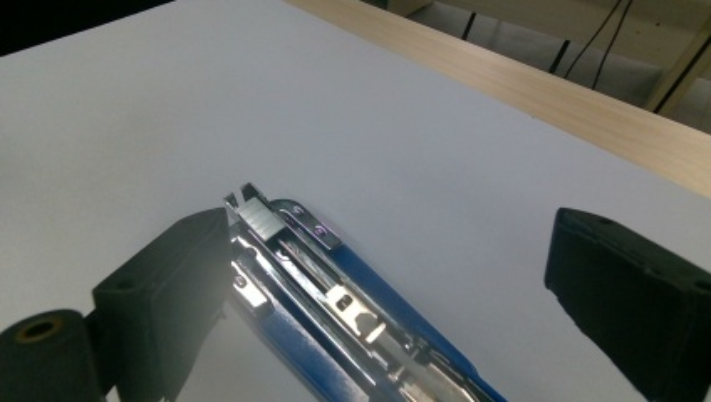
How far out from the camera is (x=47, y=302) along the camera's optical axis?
0.578 ft

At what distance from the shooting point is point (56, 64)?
1.064 ft

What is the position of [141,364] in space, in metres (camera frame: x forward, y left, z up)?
(0.060, 0.035, -0.027)

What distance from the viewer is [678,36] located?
0.995 meters

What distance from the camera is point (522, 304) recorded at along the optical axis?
0.557ft

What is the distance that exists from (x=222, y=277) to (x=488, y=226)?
0.510 ft

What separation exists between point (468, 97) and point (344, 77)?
100 mm

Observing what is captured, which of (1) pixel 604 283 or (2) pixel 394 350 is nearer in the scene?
(1) pixel 604 283

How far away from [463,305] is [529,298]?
32mm

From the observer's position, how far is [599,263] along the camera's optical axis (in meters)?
0.078

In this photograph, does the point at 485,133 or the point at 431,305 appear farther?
the point at 485,133

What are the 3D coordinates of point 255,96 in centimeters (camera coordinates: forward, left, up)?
(28.4, 7.7, 8.3)

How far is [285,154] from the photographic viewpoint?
24.0 cm

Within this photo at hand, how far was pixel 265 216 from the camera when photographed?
16.3 centimetres

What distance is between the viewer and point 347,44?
13.15 inches

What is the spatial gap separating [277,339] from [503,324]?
100 millimetres

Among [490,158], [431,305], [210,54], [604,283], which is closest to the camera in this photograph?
[604,283]

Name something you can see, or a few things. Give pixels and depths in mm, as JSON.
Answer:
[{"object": "stapler", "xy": [336, 293], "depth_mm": 142}]
